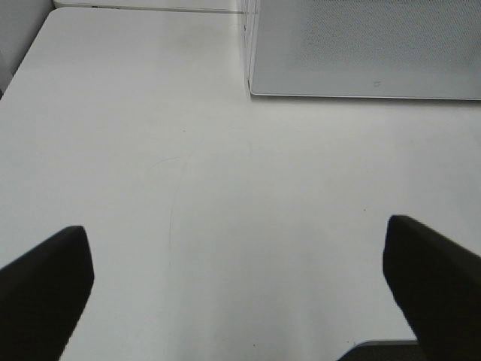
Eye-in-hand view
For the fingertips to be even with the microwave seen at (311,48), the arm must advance 39.2 centimetres.
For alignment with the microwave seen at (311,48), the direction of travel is right.
